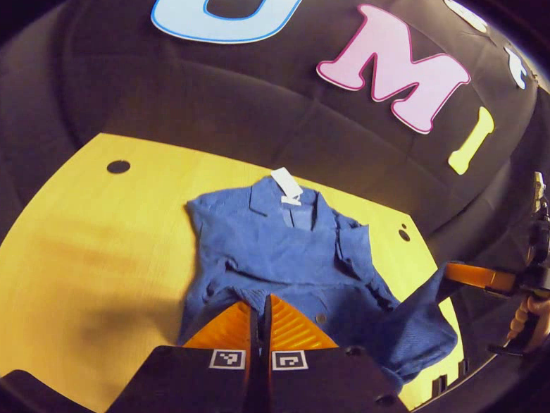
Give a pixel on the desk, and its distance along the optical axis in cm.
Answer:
(91, 244), 28.2 cm

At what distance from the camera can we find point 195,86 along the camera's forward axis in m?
0.399

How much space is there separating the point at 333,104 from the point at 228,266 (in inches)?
17.54

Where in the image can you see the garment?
[288, 259]

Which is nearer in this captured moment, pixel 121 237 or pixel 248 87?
pixel 121 237

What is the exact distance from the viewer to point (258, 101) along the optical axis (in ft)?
1.466

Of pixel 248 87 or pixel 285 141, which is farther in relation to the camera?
pixel 285 141

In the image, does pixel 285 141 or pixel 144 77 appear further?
pixel 285 141

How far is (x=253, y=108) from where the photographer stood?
462 mm

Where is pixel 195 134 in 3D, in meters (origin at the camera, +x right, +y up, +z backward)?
(-0.190, 0.201, -0.500)

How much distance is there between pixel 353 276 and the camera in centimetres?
40.1

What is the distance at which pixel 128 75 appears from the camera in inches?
13.31

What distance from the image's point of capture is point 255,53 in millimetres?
356

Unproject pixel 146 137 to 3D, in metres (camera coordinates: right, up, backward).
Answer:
(-0.325, 0.207, -0.485)

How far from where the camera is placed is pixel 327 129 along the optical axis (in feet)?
1.688

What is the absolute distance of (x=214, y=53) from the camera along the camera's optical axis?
13.58 inches

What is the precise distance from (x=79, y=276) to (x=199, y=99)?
45.7 centimetres

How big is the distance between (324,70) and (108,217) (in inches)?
21.52

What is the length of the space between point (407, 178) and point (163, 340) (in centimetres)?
77.5
